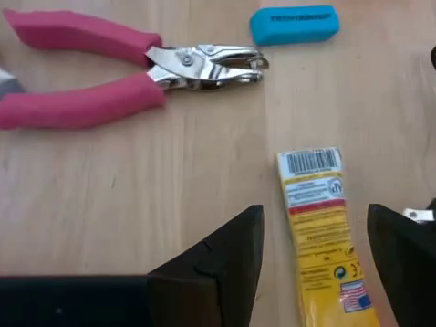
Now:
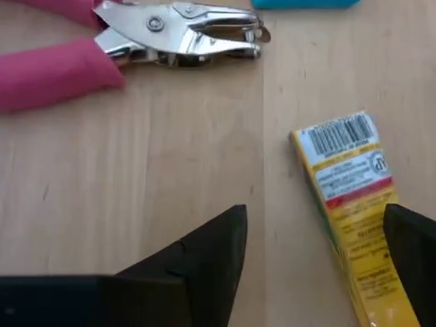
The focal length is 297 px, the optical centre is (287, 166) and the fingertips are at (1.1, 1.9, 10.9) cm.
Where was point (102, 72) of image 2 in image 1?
[152, 95]
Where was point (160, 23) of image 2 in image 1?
[190, 59]
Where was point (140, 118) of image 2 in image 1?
[177, 128]
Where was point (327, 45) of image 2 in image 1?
[313, 68]
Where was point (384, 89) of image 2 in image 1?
[358, 100]
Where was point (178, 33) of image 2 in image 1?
[202, 66]
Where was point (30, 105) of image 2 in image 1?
[104, 121]
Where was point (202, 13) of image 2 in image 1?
[219, 51]
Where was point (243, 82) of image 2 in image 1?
[250, 98]
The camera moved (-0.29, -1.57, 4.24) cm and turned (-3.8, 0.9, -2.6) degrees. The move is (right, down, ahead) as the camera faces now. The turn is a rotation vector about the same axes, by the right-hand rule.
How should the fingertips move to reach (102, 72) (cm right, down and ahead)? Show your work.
Match in image 1: (152, 95)
Lens distortion: small
Without the rotation = (152, 95) rotated by (3.8, -0.9, 2.6) degrees = (148, 67)
Parallax in x = 148 - 102 = 46 px
Pixels from centre = 148 - 287 = -139 px
Depth = (focal length × move right - pixels from centre × move ahead) / parallax = (297 × (-0.29) - (-139) × 4.24) / 46 = (-86.13 - (-589.36)) / 46 = 503.23 / 46 = 10.9 cm
Right of the camera = (x - centre x) × depth / focal length = (102 - 287) × 10.9 / 297 = -6.8 cm
Down from the camera = (y - centre y) × depth / focal length = (72 - 166) × 10.9 / 297 = -3.4 cm
Offset = (right, down, depth) - fingertips = (-6.8, -3.4, 10.9) - (1.1, 1.9, 10.9) = (-7.9, -5.3, 0.0) cm
Would closing now pinch that exact spot? no
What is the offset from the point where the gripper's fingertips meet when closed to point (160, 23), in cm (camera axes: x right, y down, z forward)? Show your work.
Match in image 1: (190, 59)
Lens distortion: small
Without the rotation = (190, 59) rotated by (3.8, -0.9, 2.6) degrees = (188, 31)
Parallax in x = 188 - 160 = 28 px
Pixels from centre = 188 - 287 = -99 px
Depth = (focal length × move right - pixels from centre × move ahead) / parallax = (297 × (-0.29) - (-99) × 4.24) / 28 = (-86.13 - (-419.76)) / 28 = 333.63 / 28 = 11.9 cm
Right of the camera = (x - centre x) × depth / focal length = (160 - 287) × 11.9 / 297 = -5.1 cm
Down from the camera = (y - centre y) × depth / focal length = (23 - 166) × 11.9 / 297 = -5.7 cm
Offset = (right, down, depth) - fingertips = (-5.1, -5.7, 11.9) - (1.1, 1.9, 10.9) = (-6.2, -7.6, 1.0) cm
Would closing now pinch that exact spot? no
